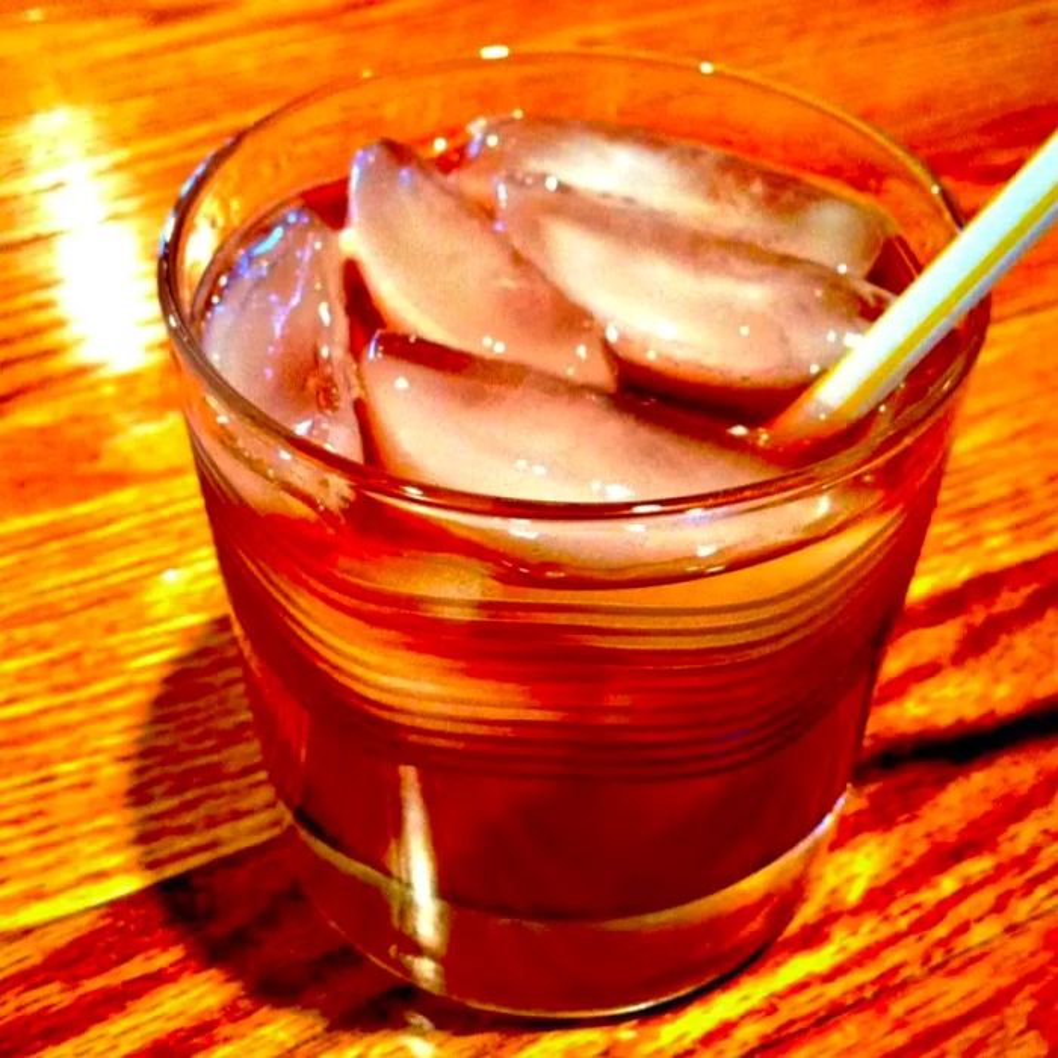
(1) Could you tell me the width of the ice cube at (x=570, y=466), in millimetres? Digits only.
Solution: 20
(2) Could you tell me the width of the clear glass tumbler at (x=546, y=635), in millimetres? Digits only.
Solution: 72
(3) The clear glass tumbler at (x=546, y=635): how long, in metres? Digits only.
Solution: 0.101
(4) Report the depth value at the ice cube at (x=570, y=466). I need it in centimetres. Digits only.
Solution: 23.8
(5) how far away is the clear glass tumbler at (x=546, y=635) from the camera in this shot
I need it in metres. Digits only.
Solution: 0.229
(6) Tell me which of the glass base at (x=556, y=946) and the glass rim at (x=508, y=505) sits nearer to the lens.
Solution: glass rim
